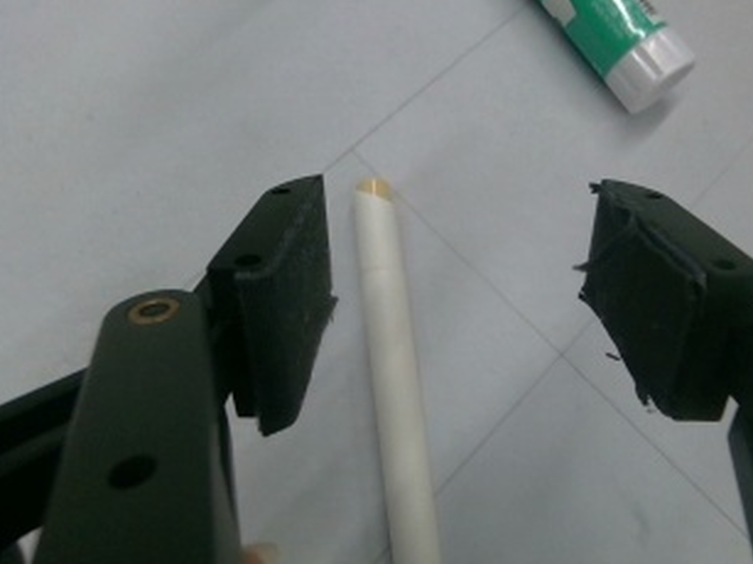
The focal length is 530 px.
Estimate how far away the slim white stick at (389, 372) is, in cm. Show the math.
Physical size ~ 1.3 cm
Edges: (371, 375), (417, 369)
Size in the image = sqrt((417 - 371)**2 + (375 - 369)**2) = 46 px
Depth = focal length * physical size / size in the image = 530 * 1.3 / 46 = 15.0 cm
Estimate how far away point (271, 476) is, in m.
0.143
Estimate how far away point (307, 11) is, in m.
0.183
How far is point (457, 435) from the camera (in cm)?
15.1
